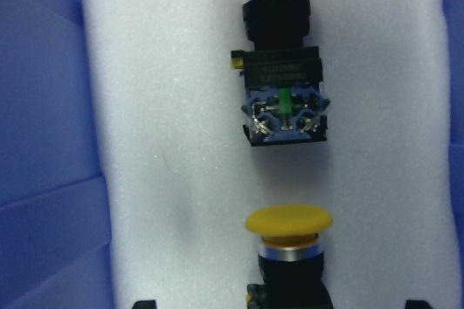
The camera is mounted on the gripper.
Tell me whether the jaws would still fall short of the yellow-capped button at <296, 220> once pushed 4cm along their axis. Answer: no
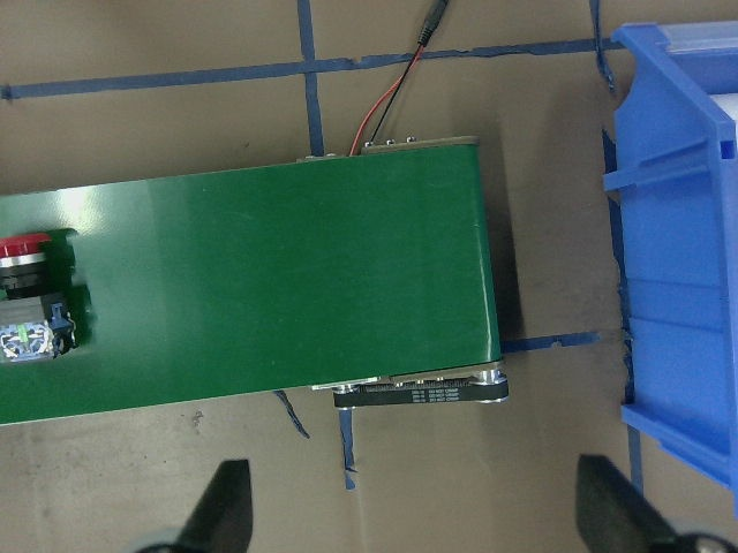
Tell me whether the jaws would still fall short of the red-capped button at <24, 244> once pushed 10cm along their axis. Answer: yes
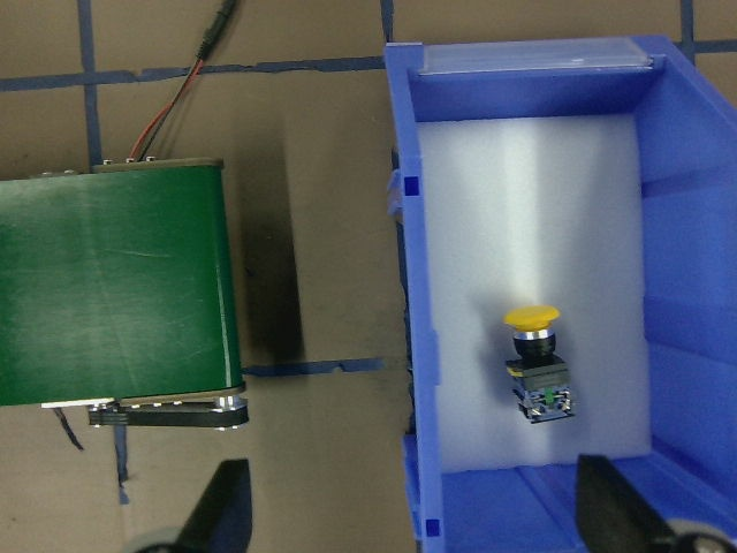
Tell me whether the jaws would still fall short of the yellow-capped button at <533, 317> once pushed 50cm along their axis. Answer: no
